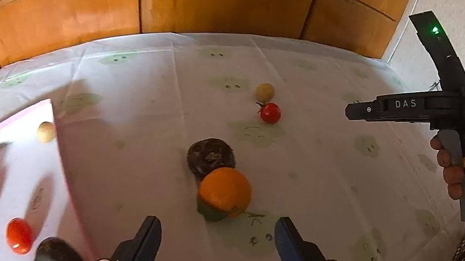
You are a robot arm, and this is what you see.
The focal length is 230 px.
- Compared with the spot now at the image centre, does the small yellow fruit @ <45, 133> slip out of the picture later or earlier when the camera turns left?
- Later
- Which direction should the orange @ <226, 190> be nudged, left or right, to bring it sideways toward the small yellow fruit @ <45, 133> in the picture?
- Left
